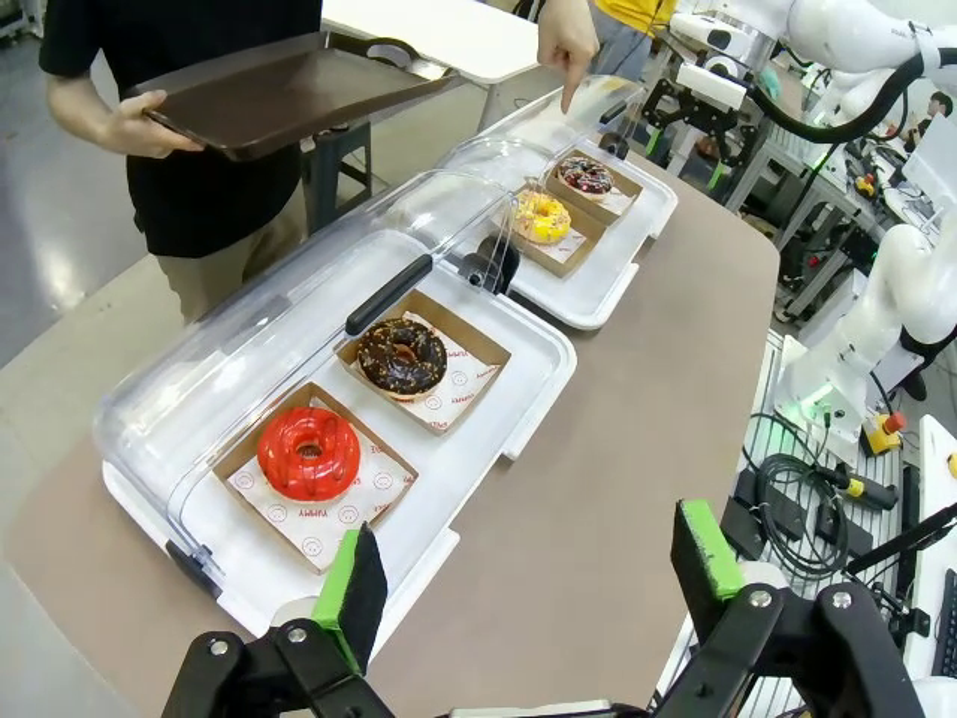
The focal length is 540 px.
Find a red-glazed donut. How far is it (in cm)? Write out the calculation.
Pixel: (307, 455)
Edge pixels: (257, 453), (359, 453)
Size in the image = 359 - 257 = 102 px
Physical size ≈ 9.5 cm
Depth = focal length × physical size / size in the image = 540 × 9.5 / 102 = 50.3 cm
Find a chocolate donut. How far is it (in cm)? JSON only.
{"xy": [404, 359], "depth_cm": 58.7}
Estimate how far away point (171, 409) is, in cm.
47.9
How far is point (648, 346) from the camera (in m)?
0.835
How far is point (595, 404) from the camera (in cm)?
71.1
